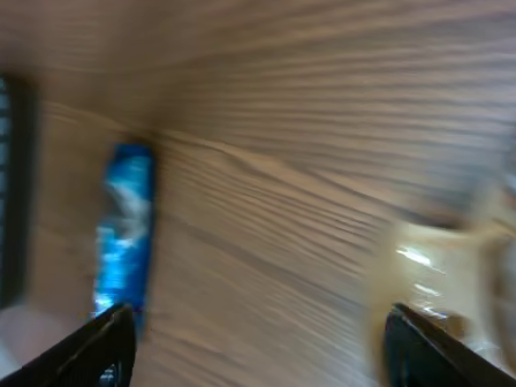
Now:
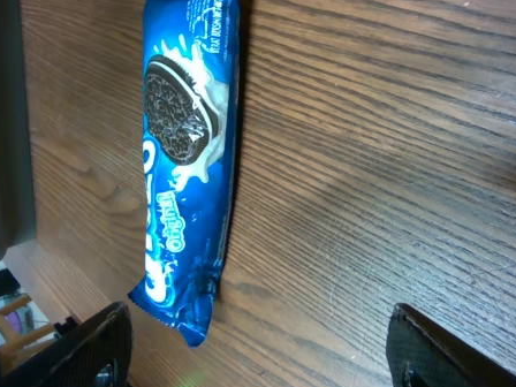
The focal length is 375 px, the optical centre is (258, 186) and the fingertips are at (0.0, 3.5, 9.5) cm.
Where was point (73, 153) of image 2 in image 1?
[62, 237]
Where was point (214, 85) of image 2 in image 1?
[141, 201]
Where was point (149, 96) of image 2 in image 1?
[107, 204]
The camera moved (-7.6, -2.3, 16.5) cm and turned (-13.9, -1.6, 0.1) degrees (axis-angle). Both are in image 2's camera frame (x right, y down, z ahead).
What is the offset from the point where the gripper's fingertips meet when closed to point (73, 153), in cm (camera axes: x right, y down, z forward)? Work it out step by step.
In image 1: (62, 237)
Lens distortion: small
With the camera's turn undone = (62, 237) rotated by (13.9, 1.6, -0.1) degrees = (76, 146)
Disparity in y = 146 - 153 = -7 px, too small to triangulate
Depth: about 30.6 cm
Right of the camera = (x - centre x) * depth / focal length = (73 - 258) * 30.6 / 375 = -15.1 cm
Down from the camera = (y - centre y) * depth / focal length = (153 - 186) * 30.6 / 375 = -2.7 cm
From the fingertips = (right, down, depth) - fingertips = (-15.1, -2.7, 30.6) - (0.0, 3.5, 9.5) = (-15.1, -6.2, 21.1) cm
Is that point where the fingertips would close? no
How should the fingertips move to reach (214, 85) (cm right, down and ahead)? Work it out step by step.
In image 1: (141, 201)
Lens distortion: small
With the camera's turn undone = (141, 201) rotated by (13.9, 1.6, -0.1) degrees = (150, 109)
Disparity in x = 150 - 214 = -64 px
Pixels from centre = 150 - 258 = -108 px
Depth = (focal length * move right - pixels from centre * move ahead) / disparity = (375 * (-7.6) - (-108) * 16.5) / (-64) = (-2850 - (-1782)) / (-64) = -1068 / (-64) = 16.7 cm
Right of the camera = (x - centre x) * depth / focal length = (214 - 258) * 16.7 / 375 = -2.0 cm
Down from the camera = (y - centre y) * depth / focal length = (85 - 186) * 16.7 / 375 = -4.5 cm
From the fingertips = (right, down, depth) - fingertips = (-2.0, -4.5, 16.7) - (0.0, 3.5, 9.5) = (-2.0, -8.0, 7.2) cm
Is that point where the fingertips would close? no
